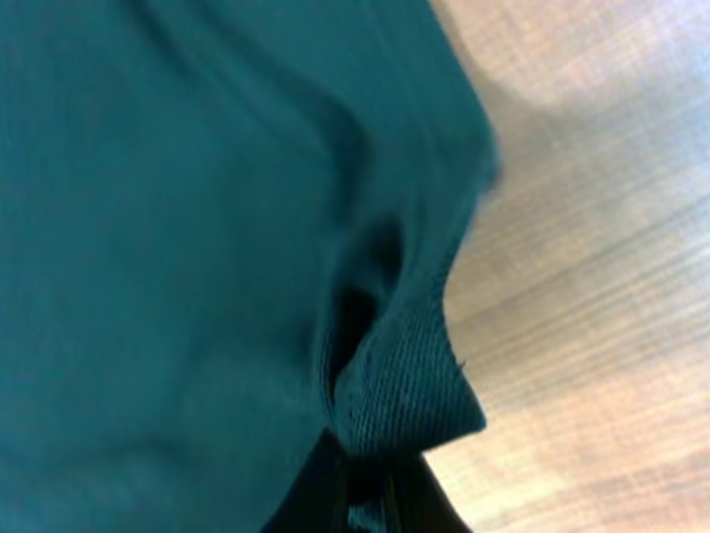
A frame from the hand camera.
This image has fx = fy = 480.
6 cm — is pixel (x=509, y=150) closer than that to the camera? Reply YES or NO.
NO
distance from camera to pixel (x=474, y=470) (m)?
0.181
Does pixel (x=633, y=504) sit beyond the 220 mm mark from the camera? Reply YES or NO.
NO
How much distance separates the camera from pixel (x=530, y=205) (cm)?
15.0
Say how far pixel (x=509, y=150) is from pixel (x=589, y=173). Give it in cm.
2.5
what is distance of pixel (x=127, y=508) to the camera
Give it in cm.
25.6
